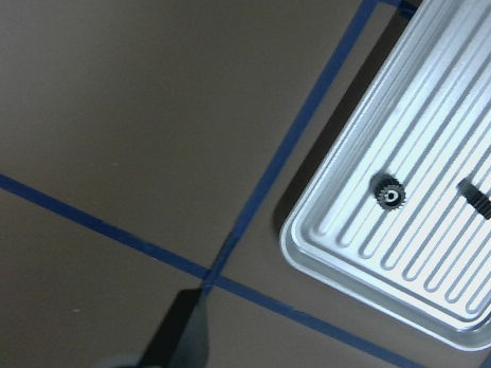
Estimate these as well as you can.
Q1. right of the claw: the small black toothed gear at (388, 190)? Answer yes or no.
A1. Yes.

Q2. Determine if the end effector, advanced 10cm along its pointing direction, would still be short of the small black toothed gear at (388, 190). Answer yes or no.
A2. Yes.

